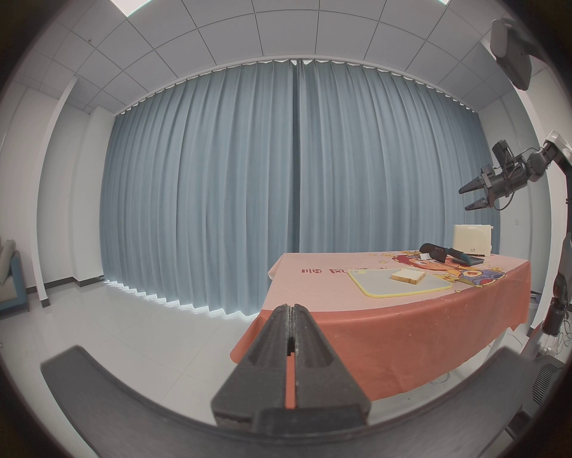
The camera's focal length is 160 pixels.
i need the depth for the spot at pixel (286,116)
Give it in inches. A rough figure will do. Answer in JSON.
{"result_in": 50}
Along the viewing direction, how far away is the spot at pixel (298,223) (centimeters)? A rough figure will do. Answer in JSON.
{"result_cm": 128}
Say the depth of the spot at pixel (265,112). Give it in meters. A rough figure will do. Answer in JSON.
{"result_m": 1.30}
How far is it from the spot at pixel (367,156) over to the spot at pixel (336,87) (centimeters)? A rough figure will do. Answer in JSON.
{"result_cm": 87}
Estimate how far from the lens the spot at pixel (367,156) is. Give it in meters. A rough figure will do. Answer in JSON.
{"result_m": 1.24}
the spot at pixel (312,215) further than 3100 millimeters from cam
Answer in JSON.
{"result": false}
